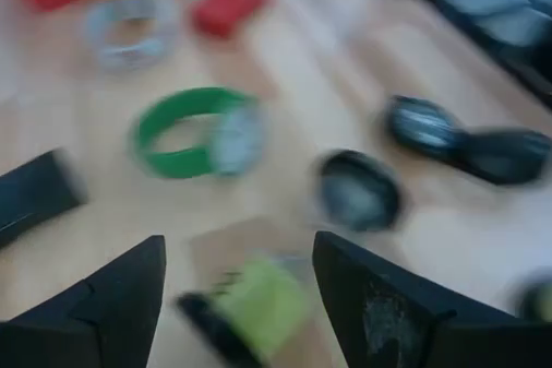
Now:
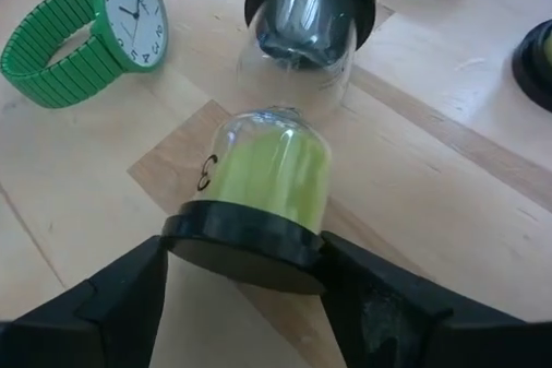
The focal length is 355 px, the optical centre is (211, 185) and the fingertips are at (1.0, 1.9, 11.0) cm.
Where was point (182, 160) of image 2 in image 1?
[227, 250]
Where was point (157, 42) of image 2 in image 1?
[244, 155]
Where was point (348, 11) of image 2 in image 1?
[381, 212]
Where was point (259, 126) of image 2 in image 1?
[269, 266]
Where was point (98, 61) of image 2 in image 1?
[197, 161]
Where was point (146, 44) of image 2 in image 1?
[235, 155]
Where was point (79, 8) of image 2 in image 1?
[201, 104]
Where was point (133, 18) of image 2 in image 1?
[234, 137]
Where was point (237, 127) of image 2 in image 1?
[260, 258]
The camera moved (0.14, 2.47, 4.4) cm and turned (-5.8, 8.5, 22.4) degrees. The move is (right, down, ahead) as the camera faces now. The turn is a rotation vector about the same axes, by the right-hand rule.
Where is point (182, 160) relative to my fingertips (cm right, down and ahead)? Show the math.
Match in image 1: (227, 250)
Lens distortion: small
Without the rotation = (227, 250) rotated by (5.8, -8.5, -22.4) degrees = (192, 214)
Disparity in y = 214 - 160 = 54 px
Pixels from centre = 214 - 185 = 29 px
Depth = (focal length * move down - pixels from centre * move ahead) / disparity = (355 * 2.47 - 29 * 4.4) / 54 = (876.85 - 127.6) / 54 = 749.25 / 54 = 13.9 cm
Right of the camera = (x - centre x) * depth / focal length = (182 - 211) * 13.9 / 355 = -1.1 cm
Down from the camera = (y - centre y) * depth / focal length = (160 - 185) * 13.9 / 355 = -1.0 cm
Offset = (right, down, depth) - fingertips = (-1.1, -1.0, 13.9) - (1.0, 1.9, 11.0) = (-2.1, -2.9, 2.9) cm
Would the fingertips close on that exact spot? no
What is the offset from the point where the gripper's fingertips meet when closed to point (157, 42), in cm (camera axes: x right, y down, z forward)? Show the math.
Match in image 1: (244, 155)
Lens distortion: small
Without the rotation = (244, 155) rotated by (5.8, -8.5, -22.4) degrees = (171, 119)
Disparity in y = 119 - 42 = 77 px
Pixels from centre = 119 - 185 = -66 px
Depth = (focal length * move down - pixels from centre * move ahead) / disparity = (355 * 2.47 - (-66) * 4.4) / 77 = (876.85 - (-290.4)) / 77 = 1167.25 / 77 = 15.2 cm
Right of the camera = (x - centre x) * depth / focal length = (157 - 211) * 15.2 / 355 = -2.3 cm
Down from the camera = (y - centre y) * depth / focal length = (42 - 185) * 15.2 / 355 = -6.1 cm
Offset = (right, down, depth) - fingertips = (-2.3, -6.1, 15.2) - (1.0, 1.9, 11.0) = (-3.3, -8.0, 4.2) cm
Would the fingertips close on that exact spot? no
